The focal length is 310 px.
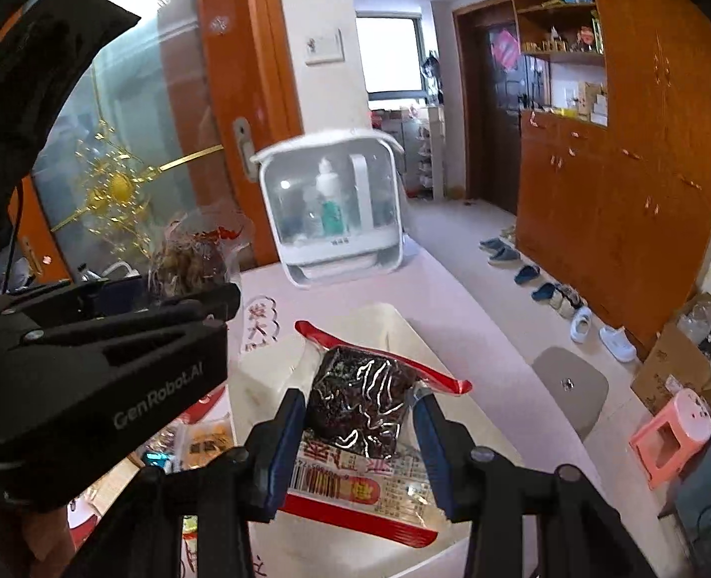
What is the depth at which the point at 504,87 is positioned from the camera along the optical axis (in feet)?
7.130

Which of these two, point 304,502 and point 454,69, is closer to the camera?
point 304,502

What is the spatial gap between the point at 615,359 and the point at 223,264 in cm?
179.3

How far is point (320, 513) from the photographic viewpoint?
0.349ft

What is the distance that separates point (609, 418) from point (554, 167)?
143.8 cm

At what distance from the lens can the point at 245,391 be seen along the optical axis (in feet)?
1.287

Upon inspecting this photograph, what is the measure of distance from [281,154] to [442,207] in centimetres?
276.3

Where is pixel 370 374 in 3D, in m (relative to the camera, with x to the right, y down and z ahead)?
(0.006, 0.032, 0.112)

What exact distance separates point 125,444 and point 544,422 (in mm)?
433

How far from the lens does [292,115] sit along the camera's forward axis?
605mm

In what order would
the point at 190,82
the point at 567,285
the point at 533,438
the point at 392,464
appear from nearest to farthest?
the point at 392,464 < the point at 533,438 < the point at 190,82 < the point at 567,285

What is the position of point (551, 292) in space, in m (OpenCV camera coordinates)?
(1.197, -0.003, 1.599)

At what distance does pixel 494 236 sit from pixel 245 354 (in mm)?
2442

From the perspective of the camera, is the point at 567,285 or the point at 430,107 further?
the point at 430,107

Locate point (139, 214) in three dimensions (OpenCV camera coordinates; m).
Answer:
(-0.566, -0.210, 0.643)

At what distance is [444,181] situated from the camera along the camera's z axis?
125.82 inches

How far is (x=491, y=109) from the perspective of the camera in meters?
2.479

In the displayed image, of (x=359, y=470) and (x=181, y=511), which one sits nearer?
(x=181, y=511)

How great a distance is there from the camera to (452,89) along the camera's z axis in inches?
101.00

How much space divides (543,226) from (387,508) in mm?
2135

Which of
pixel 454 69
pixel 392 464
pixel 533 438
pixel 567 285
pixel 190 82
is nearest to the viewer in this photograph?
pixel 392 464

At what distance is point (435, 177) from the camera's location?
10.162 ft

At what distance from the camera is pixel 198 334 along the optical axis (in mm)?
75
